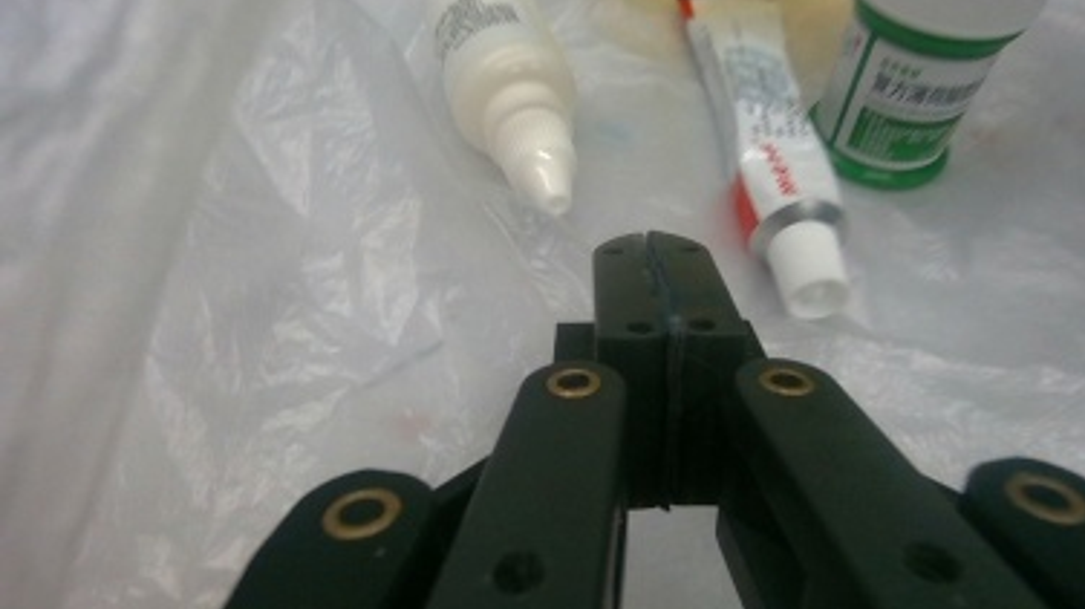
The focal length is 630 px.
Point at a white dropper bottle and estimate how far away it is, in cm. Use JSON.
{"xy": [497, 79], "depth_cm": 13.4}
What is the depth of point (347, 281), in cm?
13.6
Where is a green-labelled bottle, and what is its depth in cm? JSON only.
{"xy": [913, 79], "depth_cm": 13.9}
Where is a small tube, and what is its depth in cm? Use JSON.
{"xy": [771, 163], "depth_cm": 14.4}
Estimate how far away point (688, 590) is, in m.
0.106
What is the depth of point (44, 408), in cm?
11.5
